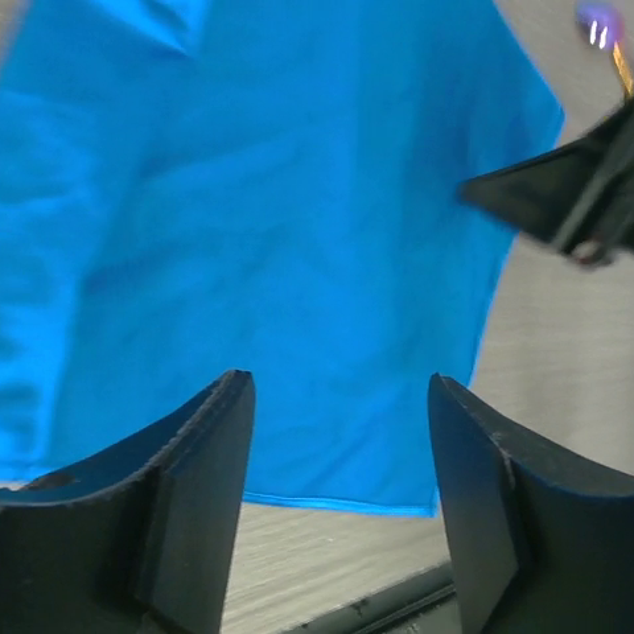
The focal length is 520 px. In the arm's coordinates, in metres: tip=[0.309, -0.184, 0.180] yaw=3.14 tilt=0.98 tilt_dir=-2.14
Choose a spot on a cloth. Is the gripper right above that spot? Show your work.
Cloth: pixel (196, 190)
Where the gripper would land: (147, 329)
Offset right in the picture: about 0.029 m
Offset up in the picture: about 0.076 m
Picture right, in the arm's axes = (cos(yaw), sin(yaw)) = (cos(3.14), sin(3.14)) = (-1.000, 0.002)
Picture up, in the arm's axes = (-sin(yaw), cos(yaw)) = (-0.002, -1.000)
Move = offset right * picture right + offset up * picture up = 0.029 * (-1.000, 0.002) + 0.076 * (-0.002, -1.000) = (-0.029, -0.076) m
Goal = tip + move = (0.309, -0.184) + (-0.029, -0.076) = (0.280, -0.260) m
Length of the move = sqrt((-0.029)^2 + (-0.076)^2) = 0.081 m
Lined up (within 0.02 m)? 0.081 >= 0.02, so no
